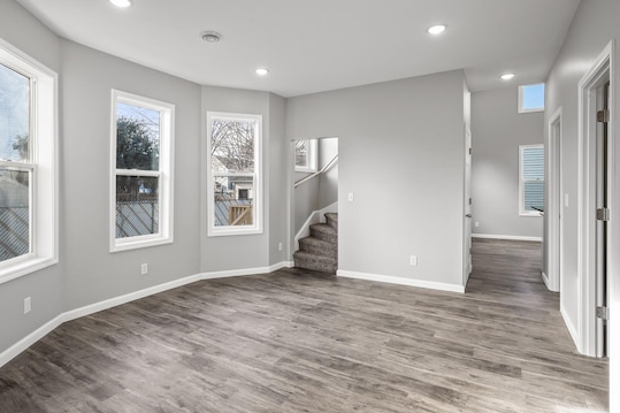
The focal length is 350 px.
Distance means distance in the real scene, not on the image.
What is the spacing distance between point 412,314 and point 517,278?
2297 millimetres

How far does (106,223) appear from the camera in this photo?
368 centimetres

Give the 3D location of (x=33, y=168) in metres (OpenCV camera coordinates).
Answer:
(-2.48, -0.34, 3.04)

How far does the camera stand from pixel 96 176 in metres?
3.57

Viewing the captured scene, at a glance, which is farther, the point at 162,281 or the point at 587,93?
the point at 162,281

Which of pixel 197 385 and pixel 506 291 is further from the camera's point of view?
pixel 506 291

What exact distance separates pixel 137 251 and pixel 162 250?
0.35 meters

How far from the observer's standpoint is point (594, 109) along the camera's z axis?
257 centimetres

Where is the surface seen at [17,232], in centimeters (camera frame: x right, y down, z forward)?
(-248, 22, 288)

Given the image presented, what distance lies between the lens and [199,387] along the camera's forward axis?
7.52 feet

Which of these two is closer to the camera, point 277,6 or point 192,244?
point 277,6

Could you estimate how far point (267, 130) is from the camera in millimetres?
5158

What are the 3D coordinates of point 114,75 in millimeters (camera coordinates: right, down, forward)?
(-2131, -1430, 3669)

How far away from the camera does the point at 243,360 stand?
2.65 m

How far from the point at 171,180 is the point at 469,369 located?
3.73m

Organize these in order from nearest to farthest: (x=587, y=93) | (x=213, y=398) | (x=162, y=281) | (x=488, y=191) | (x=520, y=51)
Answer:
(x=213, y=398) < (x=587, y=93) < (x=520, y=51) < (x=162, y=281) < (x=488, y=191)

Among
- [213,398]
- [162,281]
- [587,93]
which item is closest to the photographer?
[213,398]

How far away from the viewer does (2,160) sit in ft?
8.78

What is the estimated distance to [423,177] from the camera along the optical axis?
4486mm

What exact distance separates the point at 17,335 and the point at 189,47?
2.94 meters

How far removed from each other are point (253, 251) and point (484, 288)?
3186 millimetres

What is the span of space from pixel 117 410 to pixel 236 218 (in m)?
3.28

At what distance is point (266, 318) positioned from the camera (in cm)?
351
